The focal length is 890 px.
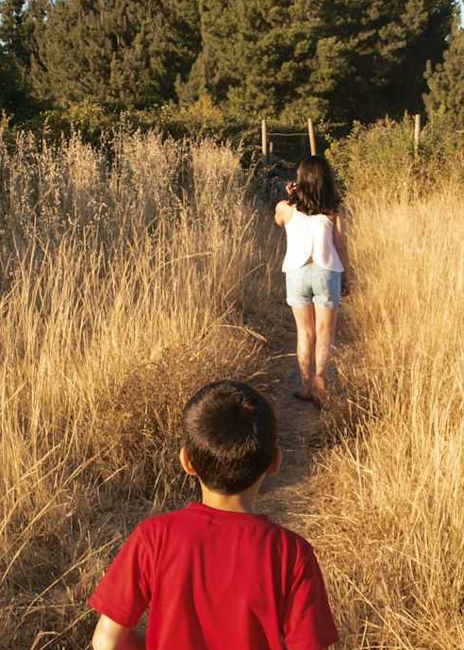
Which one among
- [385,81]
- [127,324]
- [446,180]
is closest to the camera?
[127,324]

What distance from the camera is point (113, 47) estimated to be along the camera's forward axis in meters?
33.5

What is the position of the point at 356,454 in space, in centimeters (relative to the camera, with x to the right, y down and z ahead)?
(61, 64, 439)

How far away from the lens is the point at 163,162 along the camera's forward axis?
10356mm

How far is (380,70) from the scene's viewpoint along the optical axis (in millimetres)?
33075

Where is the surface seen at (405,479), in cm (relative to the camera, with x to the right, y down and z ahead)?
(69, 62, 358)

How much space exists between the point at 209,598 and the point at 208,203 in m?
8.32

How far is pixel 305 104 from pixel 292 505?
1131 inches

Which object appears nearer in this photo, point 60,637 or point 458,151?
point 60,637

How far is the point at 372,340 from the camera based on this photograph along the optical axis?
672cm

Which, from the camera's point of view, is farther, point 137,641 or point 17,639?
point 17,639

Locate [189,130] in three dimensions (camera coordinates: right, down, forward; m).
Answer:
(-0.78, -3.42, 16.05)

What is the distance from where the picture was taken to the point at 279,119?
105 feet

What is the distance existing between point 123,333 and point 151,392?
51 cm

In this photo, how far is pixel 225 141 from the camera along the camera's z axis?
17277 millimetres

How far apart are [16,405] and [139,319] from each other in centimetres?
130

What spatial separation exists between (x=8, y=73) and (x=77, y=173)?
10.5 metres

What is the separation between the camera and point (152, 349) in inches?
194

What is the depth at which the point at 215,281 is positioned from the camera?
286 inches

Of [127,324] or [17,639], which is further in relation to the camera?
[127,324]

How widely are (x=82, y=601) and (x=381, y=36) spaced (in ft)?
104

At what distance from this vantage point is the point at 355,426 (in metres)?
5.11

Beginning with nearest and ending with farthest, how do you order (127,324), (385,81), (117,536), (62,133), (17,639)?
(17,639), (117,536), (127,324), (62,133), (385,81)
